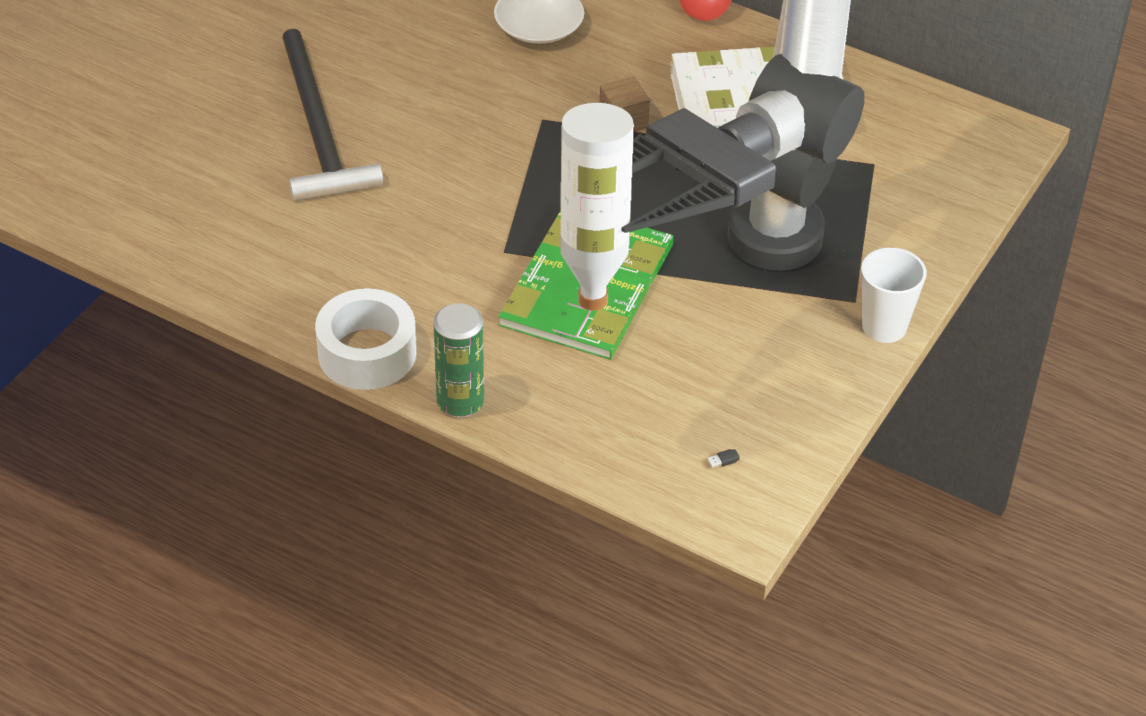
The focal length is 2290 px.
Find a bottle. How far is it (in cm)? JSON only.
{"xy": [595, 196], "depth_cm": 219.8}
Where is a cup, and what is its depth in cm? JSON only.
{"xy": [890, 292], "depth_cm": 254.8}
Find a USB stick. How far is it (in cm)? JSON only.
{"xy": [723, 458], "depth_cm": 248.6}
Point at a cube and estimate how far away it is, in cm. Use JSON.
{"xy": [628, 99], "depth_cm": 282.7}
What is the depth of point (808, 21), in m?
2.388
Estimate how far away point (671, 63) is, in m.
2.918
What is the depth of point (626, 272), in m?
2.668
